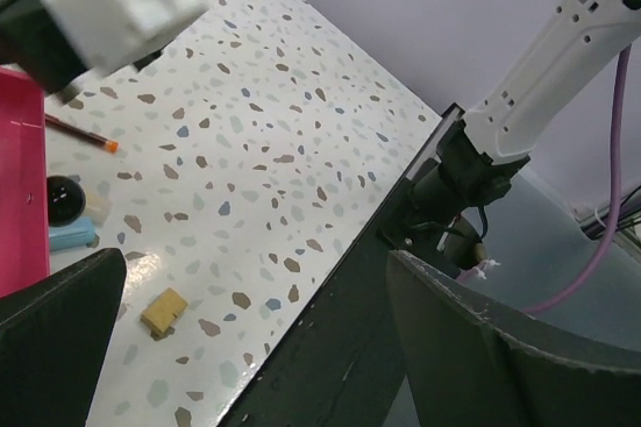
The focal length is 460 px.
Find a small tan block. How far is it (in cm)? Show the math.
Location: (170, 306)
Opposite edges: (149, 327), (179, 297)
Apparent size = √((179 − 149)² + (327 − 297)²) = 42 px
Physical size ≈ 3.3 cm
Distance = focal length × physical size ÷ apparent size = 460 × 3.3 ÷ 42 = 36.1 cm
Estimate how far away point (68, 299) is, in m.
0.106
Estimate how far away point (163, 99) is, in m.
0.514
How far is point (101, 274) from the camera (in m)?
0.127
